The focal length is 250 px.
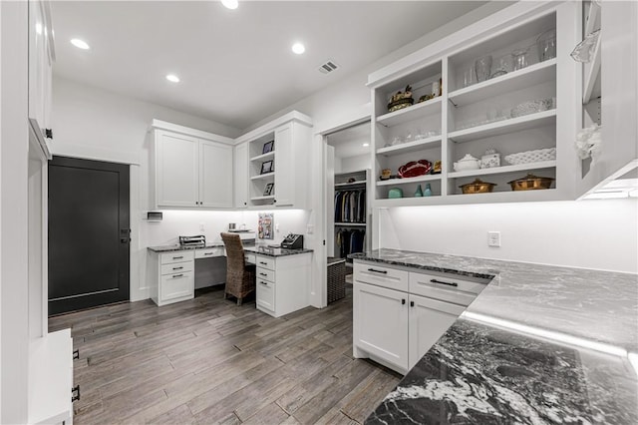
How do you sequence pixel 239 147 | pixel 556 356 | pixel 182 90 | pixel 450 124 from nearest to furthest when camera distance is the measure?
pixel 556 356
pixel 450 124
pixel 182 90
pixel 239 147

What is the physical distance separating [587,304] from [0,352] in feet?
6.29

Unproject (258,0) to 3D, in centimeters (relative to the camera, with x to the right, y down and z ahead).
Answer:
(-51, -179, 214)

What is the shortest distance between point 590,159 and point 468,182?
2.50 ft

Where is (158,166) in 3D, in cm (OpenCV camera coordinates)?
(-247, -71, 388)

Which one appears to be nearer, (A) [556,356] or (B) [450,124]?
(A) [556,356]

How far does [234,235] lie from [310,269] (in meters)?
1.20

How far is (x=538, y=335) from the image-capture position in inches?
29.5

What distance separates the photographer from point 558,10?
1.61m

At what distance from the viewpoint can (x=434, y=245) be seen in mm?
2422

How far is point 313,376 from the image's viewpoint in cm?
208

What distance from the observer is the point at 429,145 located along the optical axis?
2.36 metres

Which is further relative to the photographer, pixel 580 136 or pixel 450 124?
pixel 450 124

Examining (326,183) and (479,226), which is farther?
(326,183)

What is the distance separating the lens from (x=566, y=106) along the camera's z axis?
5.18 ft

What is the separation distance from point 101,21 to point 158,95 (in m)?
1.49

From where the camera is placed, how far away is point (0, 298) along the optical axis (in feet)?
2.08

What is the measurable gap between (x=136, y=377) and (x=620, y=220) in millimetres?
3688

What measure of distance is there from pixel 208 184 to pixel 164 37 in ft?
7.55

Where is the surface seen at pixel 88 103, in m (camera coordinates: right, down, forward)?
(-3.26, -1.54, 3.57)

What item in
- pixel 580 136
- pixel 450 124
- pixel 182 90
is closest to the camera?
pixel 580 136

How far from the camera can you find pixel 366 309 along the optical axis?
7.31ft

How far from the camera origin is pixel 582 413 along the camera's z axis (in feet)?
1.47
